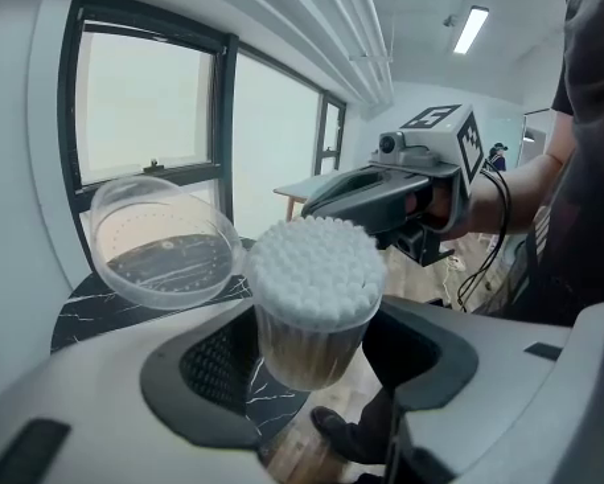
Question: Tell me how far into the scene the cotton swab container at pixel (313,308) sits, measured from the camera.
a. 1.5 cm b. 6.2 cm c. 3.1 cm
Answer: b.

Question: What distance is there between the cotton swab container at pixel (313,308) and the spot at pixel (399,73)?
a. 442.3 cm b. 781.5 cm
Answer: a.

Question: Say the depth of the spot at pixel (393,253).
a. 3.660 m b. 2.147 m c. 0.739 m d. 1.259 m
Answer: b.

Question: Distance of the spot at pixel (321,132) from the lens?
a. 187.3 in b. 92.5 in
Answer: b.

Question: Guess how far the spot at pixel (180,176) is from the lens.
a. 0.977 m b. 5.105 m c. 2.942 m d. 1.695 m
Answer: a.

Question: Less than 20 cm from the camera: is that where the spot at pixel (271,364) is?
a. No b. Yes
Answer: b.

